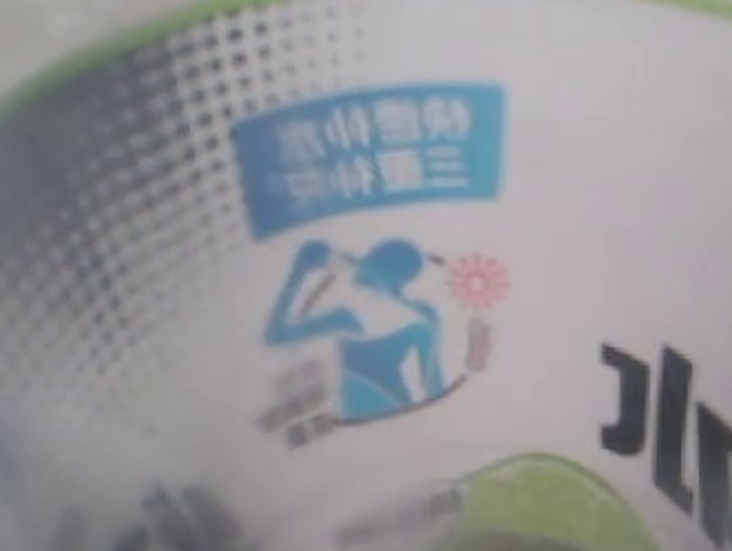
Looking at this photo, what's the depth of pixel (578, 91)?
31 cm.
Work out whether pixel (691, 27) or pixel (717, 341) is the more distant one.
Pixel (691, 27).
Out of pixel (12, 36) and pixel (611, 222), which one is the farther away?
Pixel (12, 36).
